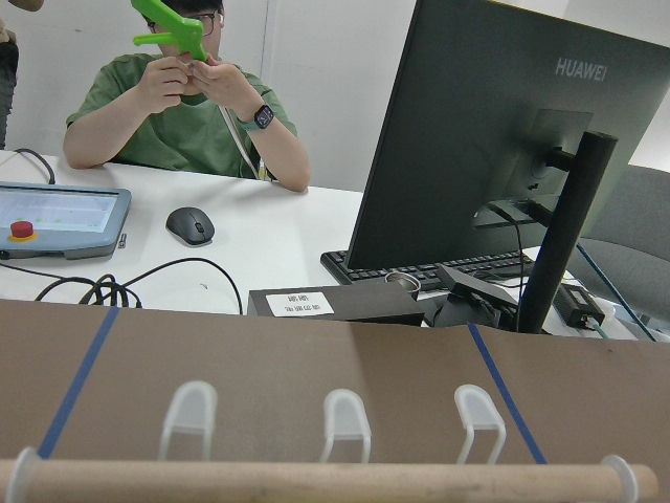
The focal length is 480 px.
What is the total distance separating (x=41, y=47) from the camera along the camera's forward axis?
6.637ft

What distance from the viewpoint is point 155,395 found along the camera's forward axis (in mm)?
411

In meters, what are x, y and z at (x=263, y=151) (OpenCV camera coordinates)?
(-0.158, -0.213, 1.047)

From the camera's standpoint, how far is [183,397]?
213 millimetres

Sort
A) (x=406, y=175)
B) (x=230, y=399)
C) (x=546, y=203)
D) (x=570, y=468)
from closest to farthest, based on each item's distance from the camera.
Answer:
(x=570, y=468), (x=230, y=399), (x=406, y=175), (x=546, y=203)

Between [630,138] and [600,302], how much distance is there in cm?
29.2

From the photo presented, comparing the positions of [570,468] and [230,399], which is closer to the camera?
[570,468]

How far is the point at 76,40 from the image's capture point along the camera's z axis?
202.8cm

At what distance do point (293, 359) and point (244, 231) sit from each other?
1.606 feet

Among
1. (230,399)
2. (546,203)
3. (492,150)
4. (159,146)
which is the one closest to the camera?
(230,399)

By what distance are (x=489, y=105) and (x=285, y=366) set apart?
14.27 inches

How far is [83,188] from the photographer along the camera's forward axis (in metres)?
0.893

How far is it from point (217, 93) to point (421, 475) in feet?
2.788

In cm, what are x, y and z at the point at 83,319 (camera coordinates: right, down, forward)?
(-25.1, 6.9, 48.0)

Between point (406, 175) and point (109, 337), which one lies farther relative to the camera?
point (406, 175)

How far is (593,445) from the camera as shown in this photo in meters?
0.447

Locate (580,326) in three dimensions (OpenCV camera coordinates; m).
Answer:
(0.413, 0.129, 0.819)

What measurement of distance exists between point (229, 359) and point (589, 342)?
0.441 m

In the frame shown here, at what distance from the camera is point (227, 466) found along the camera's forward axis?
6.70 inches

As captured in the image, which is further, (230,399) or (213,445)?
(230,399)

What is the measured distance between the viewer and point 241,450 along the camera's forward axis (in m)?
0.378

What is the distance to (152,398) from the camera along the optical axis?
0.408 metres

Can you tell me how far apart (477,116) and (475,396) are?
38.7 centimetres
